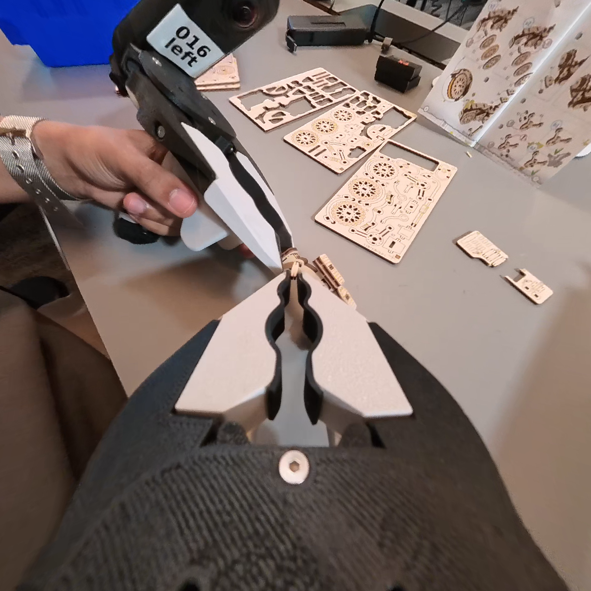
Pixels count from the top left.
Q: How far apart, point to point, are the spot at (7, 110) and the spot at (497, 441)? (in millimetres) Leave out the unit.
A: 612
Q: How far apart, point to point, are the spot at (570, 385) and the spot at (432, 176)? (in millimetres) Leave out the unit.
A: 226
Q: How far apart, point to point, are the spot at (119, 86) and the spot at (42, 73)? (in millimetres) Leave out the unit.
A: 333
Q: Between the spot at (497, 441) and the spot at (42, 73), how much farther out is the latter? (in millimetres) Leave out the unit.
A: 194
